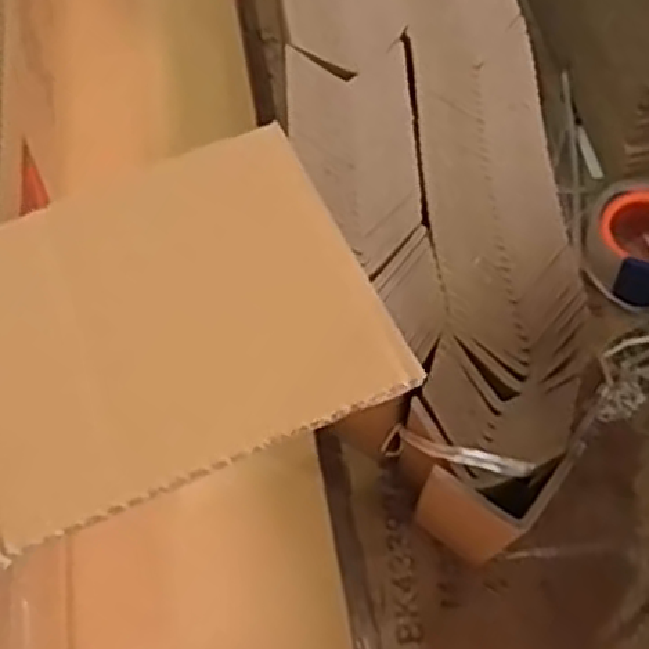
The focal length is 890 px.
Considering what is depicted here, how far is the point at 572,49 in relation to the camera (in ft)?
2.498

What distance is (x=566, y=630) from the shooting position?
0.610 m

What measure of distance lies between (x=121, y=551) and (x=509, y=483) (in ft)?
0.841

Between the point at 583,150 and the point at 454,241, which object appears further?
the point at 583,150

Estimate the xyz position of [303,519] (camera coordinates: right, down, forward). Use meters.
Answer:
(-0.013, 0.129, 0.594)

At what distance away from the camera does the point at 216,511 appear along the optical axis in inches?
23.29

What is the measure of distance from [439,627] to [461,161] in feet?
1.044

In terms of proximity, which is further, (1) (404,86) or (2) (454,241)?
(1) (404,86)

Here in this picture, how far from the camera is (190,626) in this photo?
569mm

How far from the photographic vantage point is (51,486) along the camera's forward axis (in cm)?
31.9

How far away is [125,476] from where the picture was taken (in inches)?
12.47

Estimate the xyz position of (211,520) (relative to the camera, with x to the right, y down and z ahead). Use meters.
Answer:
(-0.074, 0.128, 0.590)

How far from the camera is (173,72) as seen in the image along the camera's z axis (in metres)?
0.775

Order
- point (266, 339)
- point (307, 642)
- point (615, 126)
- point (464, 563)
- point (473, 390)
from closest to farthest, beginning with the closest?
point (266, 339), point (473, 390), point (307, 642), point (464, 563), point (615, 126)

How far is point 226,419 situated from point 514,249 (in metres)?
0.284

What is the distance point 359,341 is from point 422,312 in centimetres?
21.4

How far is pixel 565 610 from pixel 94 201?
428 millimetres

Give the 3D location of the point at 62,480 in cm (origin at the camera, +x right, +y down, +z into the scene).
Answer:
(-9.3, 5.5, 31.9)

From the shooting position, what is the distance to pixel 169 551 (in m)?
0.583

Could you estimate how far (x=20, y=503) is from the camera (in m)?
0.317

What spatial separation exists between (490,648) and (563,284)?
0.846 feet

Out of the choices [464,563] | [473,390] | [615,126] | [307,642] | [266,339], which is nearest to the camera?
[266,339]
